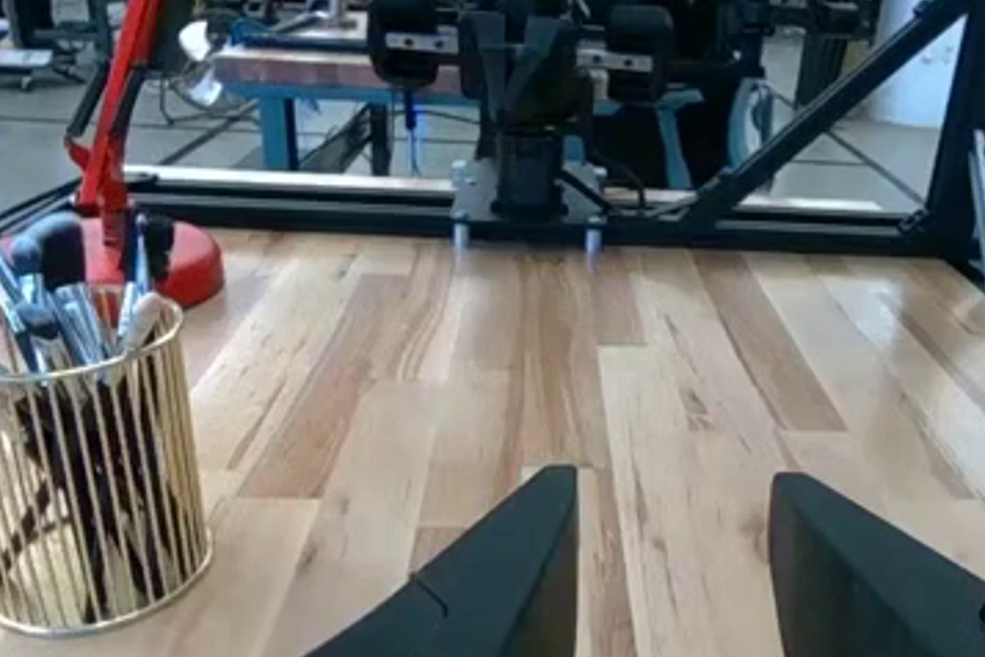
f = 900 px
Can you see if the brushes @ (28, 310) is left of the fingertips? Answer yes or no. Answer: Yes
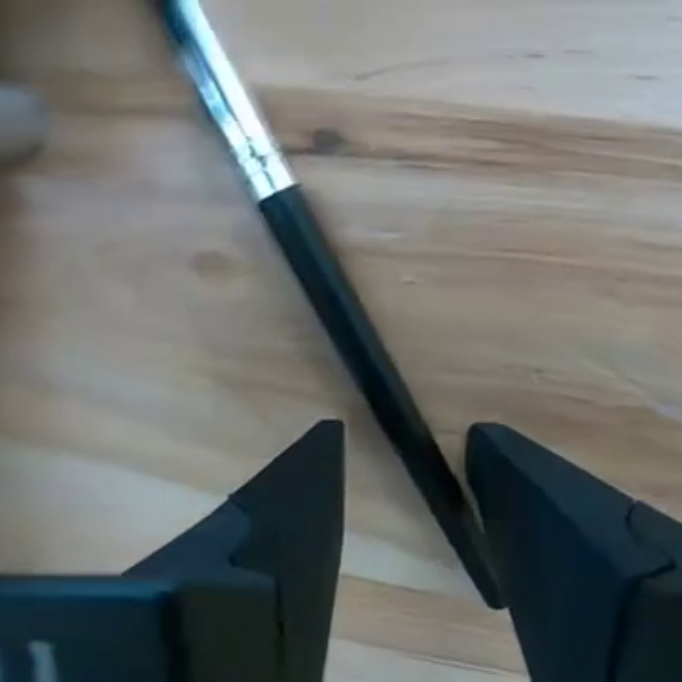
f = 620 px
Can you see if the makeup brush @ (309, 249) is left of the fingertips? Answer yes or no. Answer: Yes
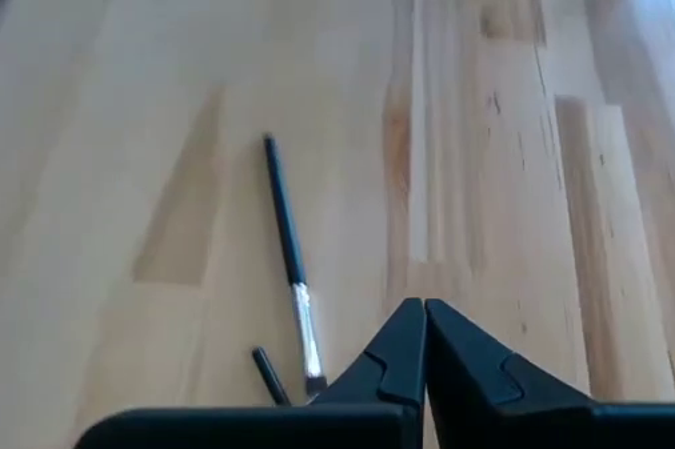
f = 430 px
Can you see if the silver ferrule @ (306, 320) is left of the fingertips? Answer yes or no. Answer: Yes
